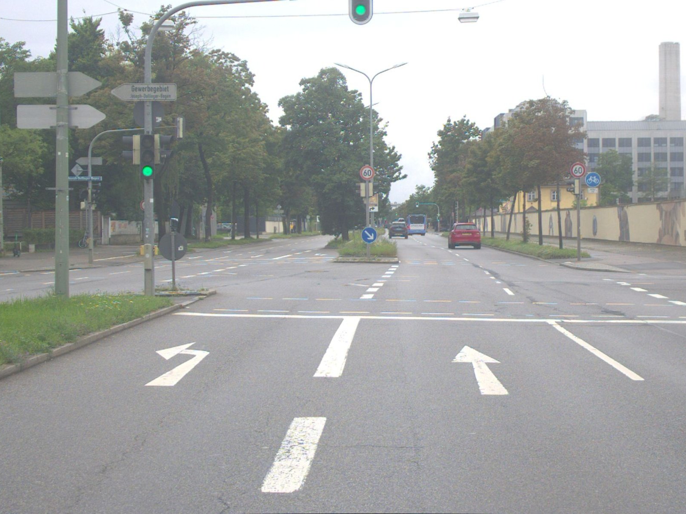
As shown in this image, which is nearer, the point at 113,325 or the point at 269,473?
the point at 269,473

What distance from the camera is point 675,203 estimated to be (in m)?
71.6

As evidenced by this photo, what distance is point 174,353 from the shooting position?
16.7 meters

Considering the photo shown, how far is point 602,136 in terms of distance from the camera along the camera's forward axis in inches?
2451

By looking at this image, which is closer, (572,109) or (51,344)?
(51,344)

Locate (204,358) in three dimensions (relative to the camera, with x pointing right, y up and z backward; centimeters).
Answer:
(-153, -112, -1626)

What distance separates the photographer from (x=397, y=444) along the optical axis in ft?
33.5

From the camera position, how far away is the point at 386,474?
8868 millimetres

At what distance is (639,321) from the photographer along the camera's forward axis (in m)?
22.6

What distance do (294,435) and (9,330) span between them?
6.31m

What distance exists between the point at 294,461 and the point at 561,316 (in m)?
15.1

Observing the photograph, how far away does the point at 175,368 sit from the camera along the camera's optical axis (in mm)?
14985

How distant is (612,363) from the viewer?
1578 centimetres

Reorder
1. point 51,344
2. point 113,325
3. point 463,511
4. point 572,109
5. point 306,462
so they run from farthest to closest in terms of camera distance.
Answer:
point 572,109 > point 113,325 > point 51,344 > point 306,462 > point 463,511

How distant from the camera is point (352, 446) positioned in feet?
32.6

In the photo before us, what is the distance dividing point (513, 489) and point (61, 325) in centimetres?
970

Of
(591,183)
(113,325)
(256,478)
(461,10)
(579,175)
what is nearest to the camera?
(256,478)

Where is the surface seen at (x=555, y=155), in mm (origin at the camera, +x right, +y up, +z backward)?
(8997, 4303, -62299)

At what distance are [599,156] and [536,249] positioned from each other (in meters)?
9.64

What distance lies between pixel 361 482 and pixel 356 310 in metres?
16.6

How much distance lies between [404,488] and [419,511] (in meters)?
0.64

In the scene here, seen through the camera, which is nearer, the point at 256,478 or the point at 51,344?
the point at 256,478

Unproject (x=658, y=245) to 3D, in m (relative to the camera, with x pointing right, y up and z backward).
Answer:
(16.36, 0.59, -75.94)
